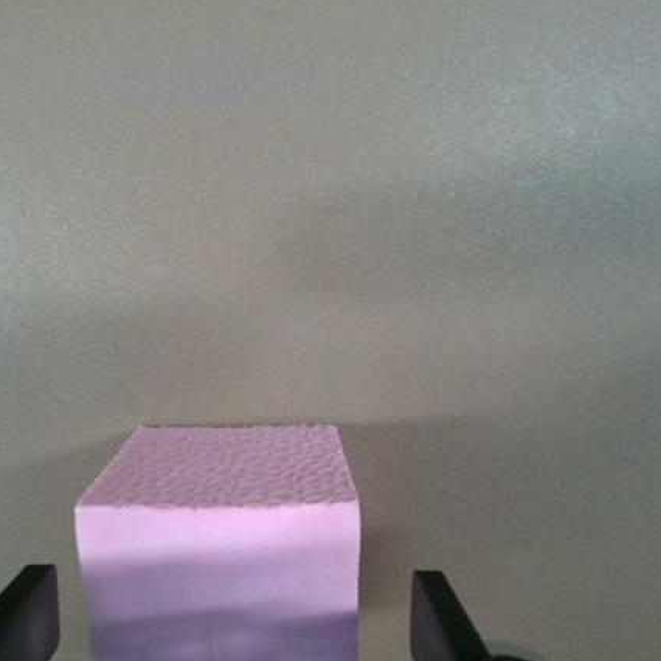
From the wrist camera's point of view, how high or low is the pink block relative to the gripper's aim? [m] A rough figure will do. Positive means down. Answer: -0.03
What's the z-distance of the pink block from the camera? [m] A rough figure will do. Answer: 0.12
